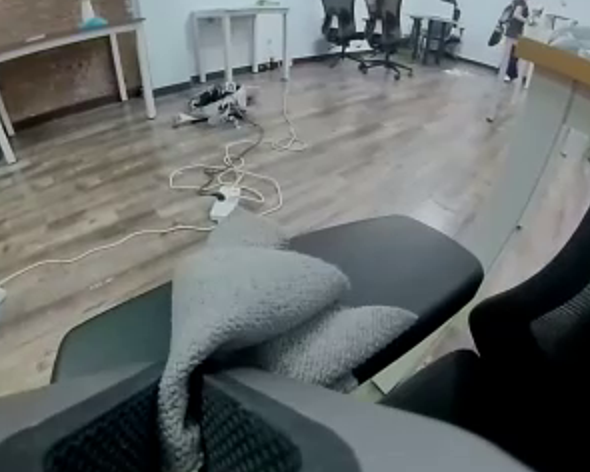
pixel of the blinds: not in the image
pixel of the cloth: 267,295
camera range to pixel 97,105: 86 inches
